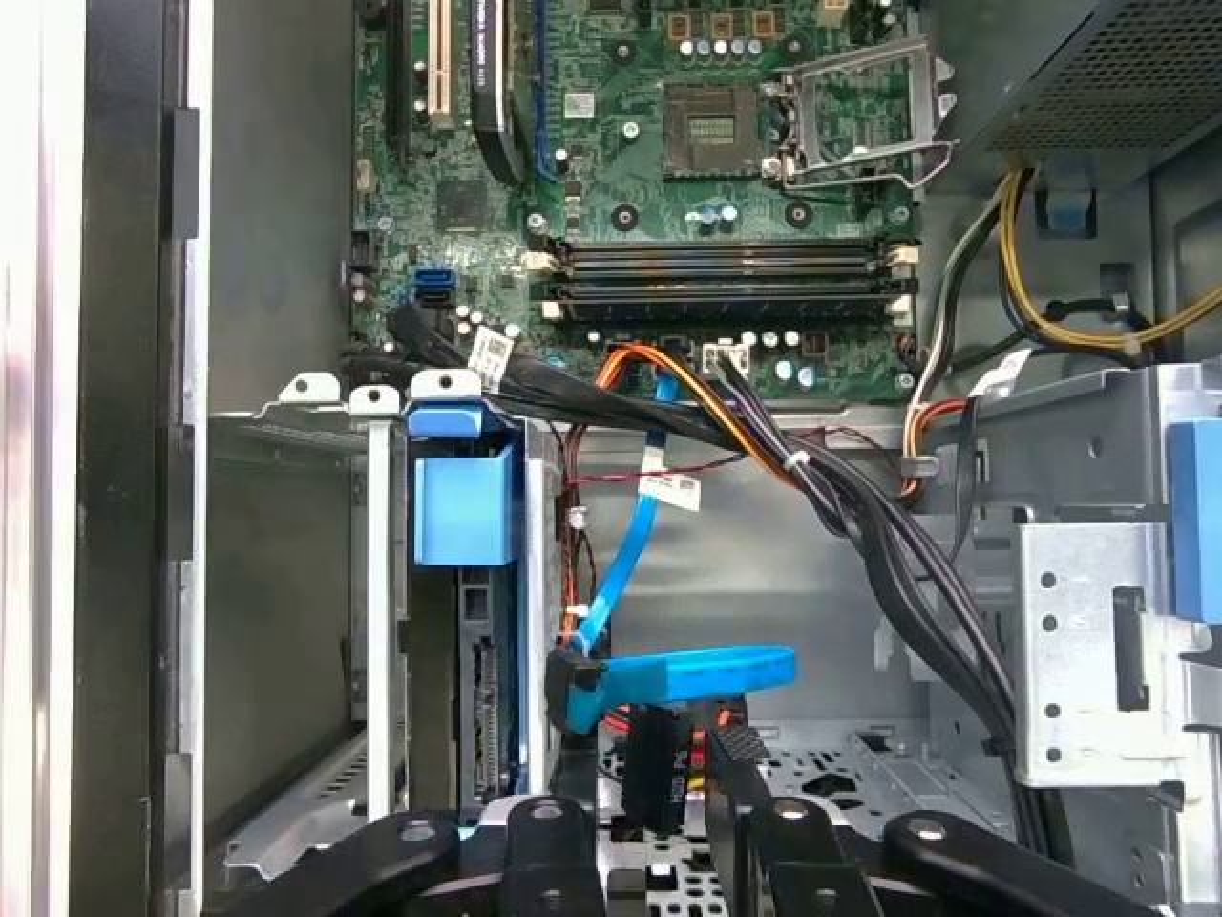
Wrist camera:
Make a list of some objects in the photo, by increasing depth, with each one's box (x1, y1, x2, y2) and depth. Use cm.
- blue plastic drive caddy: [1167, 418, 1222, 625], 16.6 cm
- metal drive bracket: [1182, 659, 1222, 732], 17.0 cm
- metal drive bracket: [1018, 523, 1211, 787], 17.2 cm
- blue plastic drive caddy: [407, 401, 517, 567], 18.4 cm
- metal drive bracket: [348, 384, 403, 418], 18.5 cm
- metal drive bracket: [275, 373, 342, 407], 18.5 cm
- metal drive bracket: [409, 369, 483, 401], 18.8 cm
- metal drive bracket: [223, 734, 369, 881], 22.0 cm
- black cable bundle: [720, 361, 1071, 864], 23.8 cm
- black cable bundle: [344, 306, 737, 451], 26.0 cm
- metal drive bracket: [848, 736, 1014, 837], 28.0 cm
- yellow cable: [1001, 172, 1222, 352], 30.5 cm
- green motherboard: [351, 0, 918, 403], 32.9 cm

